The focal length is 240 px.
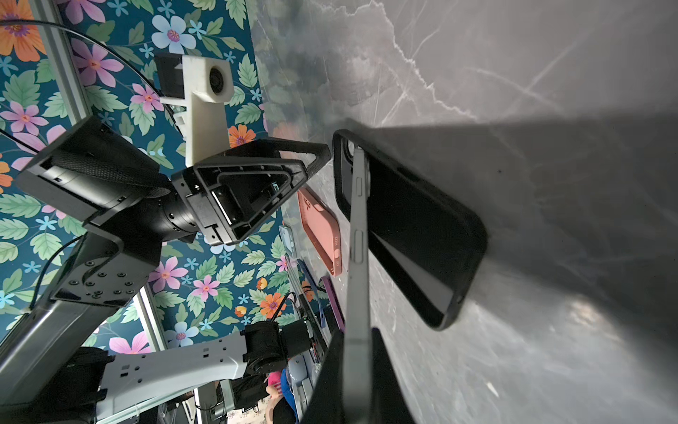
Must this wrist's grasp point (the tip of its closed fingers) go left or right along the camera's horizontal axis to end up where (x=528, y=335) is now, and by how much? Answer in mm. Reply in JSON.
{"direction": "right", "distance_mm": 72}

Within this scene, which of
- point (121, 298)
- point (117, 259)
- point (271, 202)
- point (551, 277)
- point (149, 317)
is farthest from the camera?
point (149, 317)

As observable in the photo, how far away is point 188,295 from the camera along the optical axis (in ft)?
2.365

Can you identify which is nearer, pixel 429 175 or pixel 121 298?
pixel 429 175

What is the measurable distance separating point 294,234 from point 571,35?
561 mm

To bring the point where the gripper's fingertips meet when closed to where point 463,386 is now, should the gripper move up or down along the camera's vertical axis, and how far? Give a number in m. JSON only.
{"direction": "down", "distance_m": 0.048}

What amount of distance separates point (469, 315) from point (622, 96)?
101 mm

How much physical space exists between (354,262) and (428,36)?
4.10 inches

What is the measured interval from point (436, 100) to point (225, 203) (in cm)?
16.5

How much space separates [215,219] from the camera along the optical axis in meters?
0.190

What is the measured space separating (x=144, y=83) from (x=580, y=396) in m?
0.850

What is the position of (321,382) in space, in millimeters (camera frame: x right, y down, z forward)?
(-9, 47, 66)

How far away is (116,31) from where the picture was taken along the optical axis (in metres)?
0.544

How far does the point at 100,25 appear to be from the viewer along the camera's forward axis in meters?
0.531

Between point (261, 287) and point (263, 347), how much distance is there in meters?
0.373

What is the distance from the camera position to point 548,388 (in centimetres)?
9.3

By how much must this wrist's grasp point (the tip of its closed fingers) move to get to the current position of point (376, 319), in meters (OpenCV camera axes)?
(0.023, 0.053, 0.133)

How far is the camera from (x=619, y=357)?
0.072 meters

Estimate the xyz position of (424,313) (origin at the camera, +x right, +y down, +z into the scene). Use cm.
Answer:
(4.4, 6.2, 14.5)

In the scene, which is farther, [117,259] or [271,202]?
[117,259]

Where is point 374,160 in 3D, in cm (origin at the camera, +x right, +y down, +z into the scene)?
(1.5, -2.9, 16.4)

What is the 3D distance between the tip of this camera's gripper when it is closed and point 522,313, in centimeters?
7.0

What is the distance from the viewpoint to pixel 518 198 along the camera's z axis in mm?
90

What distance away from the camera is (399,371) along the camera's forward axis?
0.676ft

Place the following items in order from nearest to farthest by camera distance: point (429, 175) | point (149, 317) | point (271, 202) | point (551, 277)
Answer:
point (551, 277), point (429, 175), point (271, 202), point (149, 317)

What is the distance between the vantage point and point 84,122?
0.607 feet

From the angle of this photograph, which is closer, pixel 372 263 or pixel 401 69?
pixel 401 69
